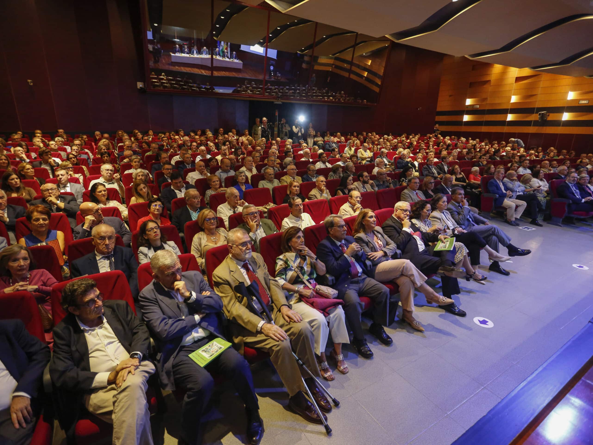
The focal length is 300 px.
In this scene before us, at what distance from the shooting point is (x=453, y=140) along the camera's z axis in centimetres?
1471

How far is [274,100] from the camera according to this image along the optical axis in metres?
11.2

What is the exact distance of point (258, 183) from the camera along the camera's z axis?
15.7ft

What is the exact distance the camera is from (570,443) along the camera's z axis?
81 centimetres

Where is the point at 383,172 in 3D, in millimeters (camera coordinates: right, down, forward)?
(1471, -841, 5048)

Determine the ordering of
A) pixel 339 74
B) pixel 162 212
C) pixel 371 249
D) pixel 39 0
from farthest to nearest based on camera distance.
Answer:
pixel 339 74 → pixel 39 0 → pixel 162 212 → pixel 371 249

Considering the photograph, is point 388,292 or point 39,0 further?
point 39,0

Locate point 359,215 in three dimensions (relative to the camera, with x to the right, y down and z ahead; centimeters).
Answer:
(60, -7, 284)

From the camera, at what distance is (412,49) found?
14031mm

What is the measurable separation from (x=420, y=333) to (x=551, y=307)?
142 centimetres

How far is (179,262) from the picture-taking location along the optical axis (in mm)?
1858

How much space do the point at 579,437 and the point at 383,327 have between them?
176cm

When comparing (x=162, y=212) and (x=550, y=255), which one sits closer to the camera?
(x=162, y=212)

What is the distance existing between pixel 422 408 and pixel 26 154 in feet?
25.5

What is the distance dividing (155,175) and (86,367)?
3.67 meters

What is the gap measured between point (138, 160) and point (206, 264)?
3378 mm

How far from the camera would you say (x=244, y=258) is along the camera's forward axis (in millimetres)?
2048

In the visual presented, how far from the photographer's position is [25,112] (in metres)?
7.90

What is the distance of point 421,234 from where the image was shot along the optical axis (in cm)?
315

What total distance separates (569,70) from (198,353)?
45.0 ft

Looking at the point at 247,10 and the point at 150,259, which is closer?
the point at 150,259

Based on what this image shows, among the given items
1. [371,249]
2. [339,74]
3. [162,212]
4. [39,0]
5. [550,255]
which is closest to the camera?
[371,249]

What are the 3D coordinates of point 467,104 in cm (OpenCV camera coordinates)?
(890, -614, 1565)
